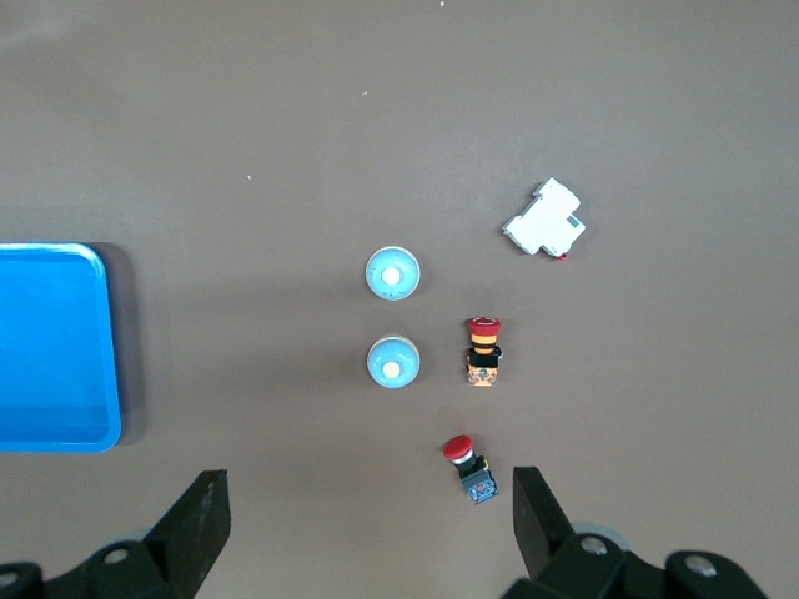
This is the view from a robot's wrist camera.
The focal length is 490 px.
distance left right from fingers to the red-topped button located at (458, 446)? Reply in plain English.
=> I need to move sideways to line up with the red-topped button located at (458, 446), and the move is 8.3 cm to the right.
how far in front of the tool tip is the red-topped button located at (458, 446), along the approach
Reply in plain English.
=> Depth-wise, along the approach, the red-topped button located at (458, 446) lies in front of the fingers by 40.9 cm.
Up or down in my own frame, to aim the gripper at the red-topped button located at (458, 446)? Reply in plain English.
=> In gripper coordinates, the vertical direction toward the red-topped button located at (458, 446) is down.
